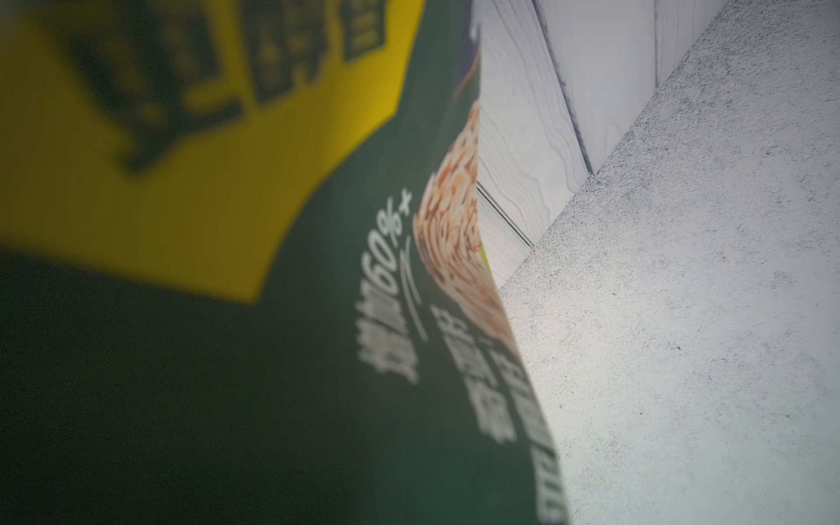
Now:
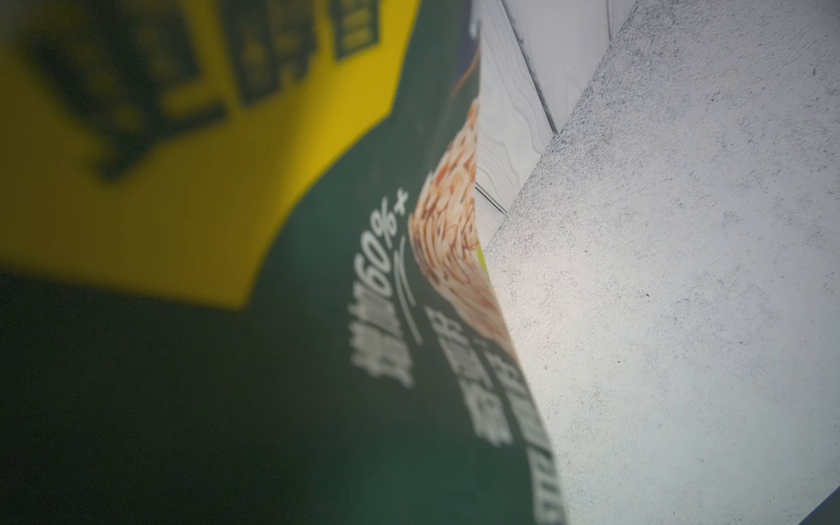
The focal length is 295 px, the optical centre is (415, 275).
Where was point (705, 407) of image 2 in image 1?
[738, 480]
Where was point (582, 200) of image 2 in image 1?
[614, 241]
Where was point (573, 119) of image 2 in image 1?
[611, 162]
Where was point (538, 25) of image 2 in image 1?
[578, 70]
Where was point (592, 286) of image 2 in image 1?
[618, 330]
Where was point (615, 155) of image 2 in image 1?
[653, 200]
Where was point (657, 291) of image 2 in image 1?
[690, 345]
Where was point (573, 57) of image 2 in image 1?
[614, 101]
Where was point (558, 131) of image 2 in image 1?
[594, 172]
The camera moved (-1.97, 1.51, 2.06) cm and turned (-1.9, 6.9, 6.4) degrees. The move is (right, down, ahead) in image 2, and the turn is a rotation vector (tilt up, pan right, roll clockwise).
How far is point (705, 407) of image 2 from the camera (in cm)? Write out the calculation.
Same point in image 1: (738, 480)
Lens distortion: small, but non-square pixels can throw off triangulation
Depth by eye ≈ 45.7 cm
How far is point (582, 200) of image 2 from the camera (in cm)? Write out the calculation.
Same point in image 1: (614, 241)
Lens distortion: small
With the camera's turn undone = (614, 241) rotated by (1.9, -6.9, -6.4) degrees = (562, 215)
Shift in x = 562 - 582 = -20 px
Pixels from centre = 562 - 415 = 147 px
Depth = (focal length × move right - pixels from centre × move ahead) / shift = (295 × (-1.97) - 147 × 2.06) / (-20) = (-581.15 - 302.82) / (-20) = -883.97 / (-20) = 44.2 cm
